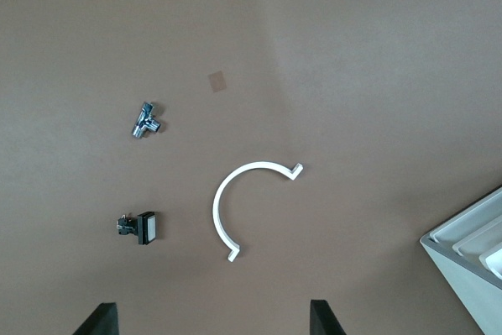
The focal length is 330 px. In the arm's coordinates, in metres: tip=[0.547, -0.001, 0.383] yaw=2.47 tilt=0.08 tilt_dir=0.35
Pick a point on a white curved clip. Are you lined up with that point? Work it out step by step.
White curved clip: pixel (292, 173)
Spot straight below the gripper: (240, 185)
Offset right in the image ≈ 0.085 m
Offset up in the image ≈ 0.022 m
Image right, in the arm's axes = (cos(yaw), sin(yaw)) = (cos(2.47), sin(2.47)) = (-0.783, 0.622)
Image up, in the arm's axes = (-sin(yaw), cos(yaw)) = (-0.622, -0.783)
Move = offset right · image right + offset up · image up = 0.085 · (-0.783, 0.622) + 0.022 · (-0.622, -0.783) = (-0.080, 0.036) m
Goal = tip + move = (0.547, -0.001) + (-0.080, 0.036) = (0.467, 0.035) m
Distance to move = √((-0.080)² + 0.036²) = 0.088 m
Lined up (within 0.02 m)? 0.088 ≥ 0.02, so no
